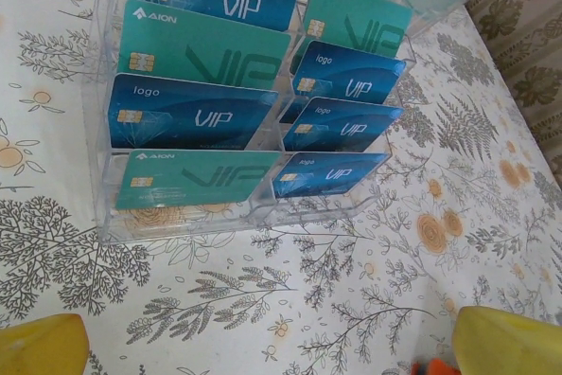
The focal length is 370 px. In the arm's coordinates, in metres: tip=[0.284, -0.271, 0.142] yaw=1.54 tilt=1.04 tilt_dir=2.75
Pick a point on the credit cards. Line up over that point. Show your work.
Credit cards: pixel (193, 117)
Where the gripper would land: (146, 358)
Gap right in the picture ≈ -0.006 m (as if seen from straight overhead; perspective puts the point's pixel right of the landing spot)
Gap up in the picture ≈ 0.112 m
Picture right, in the arm's axes = (cos(yaw), sin(yaw)) = (cos(1.54), sin(1.54)) = (0.031, 1.000)
Picture up, in the arm's axes = (-sin(yaw), cos(yaw)) = (-1.000, 0.031)
Move = gap right × picture right + gap up × picture up = -0.006 × (0.031, 1.000) + 0.112 × (-1.000, 0.031) = (-0.112, -0.003) m
New position = tip + move = (0.284, -0.271) + (-0.112, -0.003) = (0.172, -0.274) m
Length of the move = √((-0.112)² + (-0.003)²) = 0.112 m
Lined up already (within 0.02 m)? 0.112 ≥ 0.02, so no
